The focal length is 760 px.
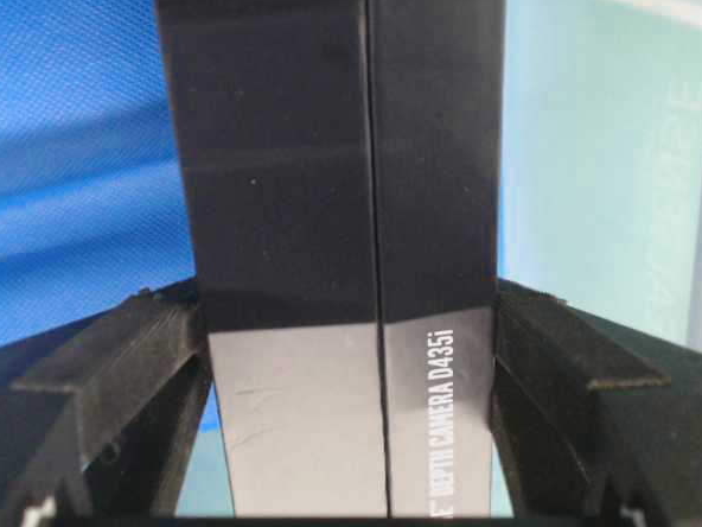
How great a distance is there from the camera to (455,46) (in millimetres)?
116

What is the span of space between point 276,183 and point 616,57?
0.143m

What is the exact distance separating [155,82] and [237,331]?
0.087 metres

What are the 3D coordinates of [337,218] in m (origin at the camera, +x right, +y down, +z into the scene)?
(-0.002, -0.007, 0.126)

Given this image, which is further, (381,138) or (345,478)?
(345,478)

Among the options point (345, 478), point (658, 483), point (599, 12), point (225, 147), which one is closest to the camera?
point (658, 483)

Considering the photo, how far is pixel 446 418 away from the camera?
5.63 inches

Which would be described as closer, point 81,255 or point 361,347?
point 361,347

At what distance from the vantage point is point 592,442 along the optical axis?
9.7 centimetres

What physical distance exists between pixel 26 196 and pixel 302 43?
0.120 m

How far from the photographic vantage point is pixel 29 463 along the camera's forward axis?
0.091 meters

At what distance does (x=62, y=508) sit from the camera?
9.4 cm

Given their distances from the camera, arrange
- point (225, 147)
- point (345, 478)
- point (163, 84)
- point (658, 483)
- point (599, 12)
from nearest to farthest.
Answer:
1. point (658, 483)
2. point (225, 147)
3. point (345, 478)
4. point (163, 84)
5. point (599, 12)

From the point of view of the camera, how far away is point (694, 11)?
0.728 ft

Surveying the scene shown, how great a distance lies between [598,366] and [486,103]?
4.4cm

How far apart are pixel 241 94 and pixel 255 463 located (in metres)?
0.069

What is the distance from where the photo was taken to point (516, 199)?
24.0 cm

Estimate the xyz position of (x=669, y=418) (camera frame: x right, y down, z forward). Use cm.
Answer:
(3.8, 1.8, 9.1)

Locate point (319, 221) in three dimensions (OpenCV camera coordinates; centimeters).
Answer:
(-0.5, -0.7, 12.6)

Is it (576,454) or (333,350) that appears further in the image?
(333,350)

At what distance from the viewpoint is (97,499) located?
4.89 inches

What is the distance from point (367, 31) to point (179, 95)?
30 millimetres

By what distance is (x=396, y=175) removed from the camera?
12.4 centimetres
